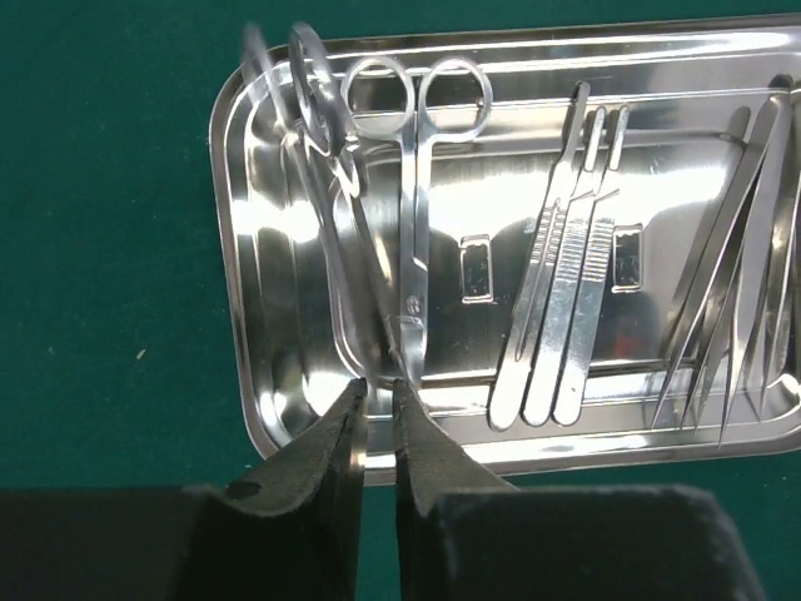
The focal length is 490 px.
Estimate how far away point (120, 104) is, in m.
0.177
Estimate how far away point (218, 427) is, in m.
0.200
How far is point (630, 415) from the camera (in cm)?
20.2
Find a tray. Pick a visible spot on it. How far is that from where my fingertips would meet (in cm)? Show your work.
Where the fingertips would meet: at (381, 385), depth ≈ 14.8 cm
Tray: at (693, 80), depth ≈ 17.9 cm
Forward = object depth − fingertip depth = 17.9 − 14.8 = 3.1 cm
Right of the fingertips ≈ 11.4 cm
Down from the fingertips ≈ -10.7 cm
Distance = √(forward² + right² + down²) = √(3.1² + 11.4² + (-10.7)²) = 15.9 cm
